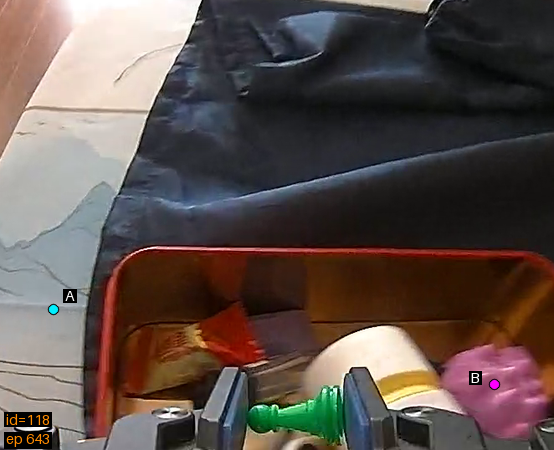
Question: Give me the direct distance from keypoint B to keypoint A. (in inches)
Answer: About 7.6 in.

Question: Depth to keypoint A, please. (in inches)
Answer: About 10.8 in.

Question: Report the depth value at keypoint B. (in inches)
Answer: About 8.6 in.

